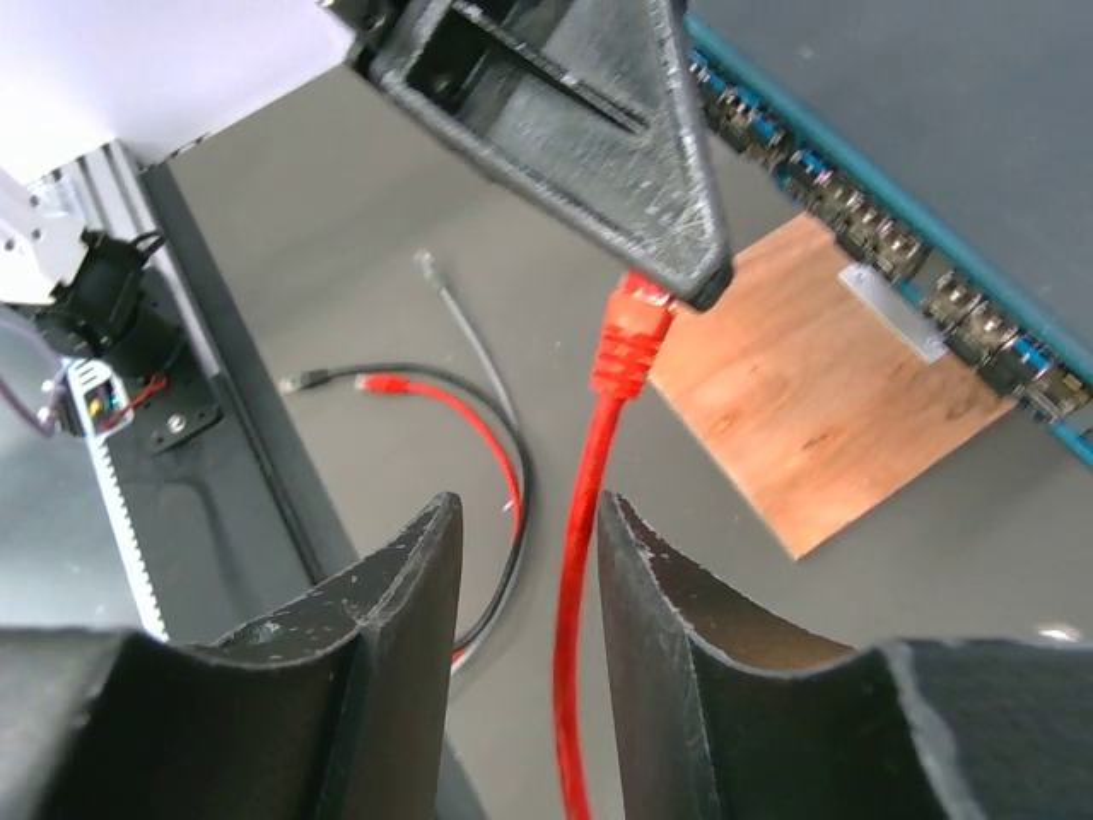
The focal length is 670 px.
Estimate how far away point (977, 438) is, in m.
0.48
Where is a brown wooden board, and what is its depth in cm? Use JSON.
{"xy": [822, 414], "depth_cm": 49.7}
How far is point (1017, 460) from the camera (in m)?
0.47
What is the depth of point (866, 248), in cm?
24.3
